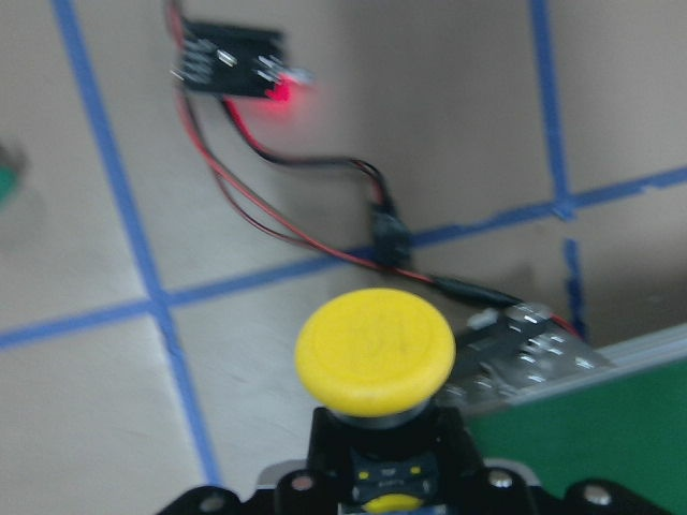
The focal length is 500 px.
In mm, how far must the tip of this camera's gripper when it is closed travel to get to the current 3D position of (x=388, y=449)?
31

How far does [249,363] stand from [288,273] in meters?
0.060

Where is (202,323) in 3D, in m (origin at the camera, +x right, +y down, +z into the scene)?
(-0.084, 0.037, 0.289)

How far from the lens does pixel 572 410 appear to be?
0.239 m

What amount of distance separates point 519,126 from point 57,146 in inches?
9.92

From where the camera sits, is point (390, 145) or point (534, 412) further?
point (390, 145)

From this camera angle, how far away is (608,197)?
0.296 m

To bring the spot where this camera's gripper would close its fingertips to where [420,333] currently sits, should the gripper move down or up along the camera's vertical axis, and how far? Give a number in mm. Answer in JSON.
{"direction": "up", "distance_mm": 37}

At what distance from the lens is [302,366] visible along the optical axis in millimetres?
133

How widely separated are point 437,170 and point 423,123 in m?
0.027

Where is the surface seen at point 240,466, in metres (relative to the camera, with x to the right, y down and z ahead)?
(-0.066, 0.129, 0.311)

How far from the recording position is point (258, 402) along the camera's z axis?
303 mm

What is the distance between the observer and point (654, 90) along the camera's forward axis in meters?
0.285

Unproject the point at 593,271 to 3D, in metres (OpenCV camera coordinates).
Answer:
(0.151, 0.008, 0.304)

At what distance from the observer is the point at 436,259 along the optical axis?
294mm

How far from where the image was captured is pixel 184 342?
0.954ft

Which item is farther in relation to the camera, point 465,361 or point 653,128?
point 653,128

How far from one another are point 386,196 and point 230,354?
130 mm

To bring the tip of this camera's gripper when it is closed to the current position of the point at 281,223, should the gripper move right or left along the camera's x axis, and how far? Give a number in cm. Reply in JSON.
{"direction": "left", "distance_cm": 4.9}

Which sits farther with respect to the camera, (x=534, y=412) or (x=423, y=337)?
(x=534, y=412)

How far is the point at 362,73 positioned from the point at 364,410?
0.200 metres

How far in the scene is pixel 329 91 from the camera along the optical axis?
10.60 inches

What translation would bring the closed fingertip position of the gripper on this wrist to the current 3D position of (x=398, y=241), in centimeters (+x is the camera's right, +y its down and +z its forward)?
(1.7, -6.7, 11.6)

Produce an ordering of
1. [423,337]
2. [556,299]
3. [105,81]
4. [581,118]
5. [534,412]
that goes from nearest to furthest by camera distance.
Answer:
[423,337], [534,412], [105,81], [581,118], [556,299]

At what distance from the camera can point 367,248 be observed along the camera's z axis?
288 millimetres

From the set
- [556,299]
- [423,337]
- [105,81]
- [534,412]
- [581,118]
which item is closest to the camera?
[423,337]

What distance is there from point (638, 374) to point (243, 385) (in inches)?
8.35
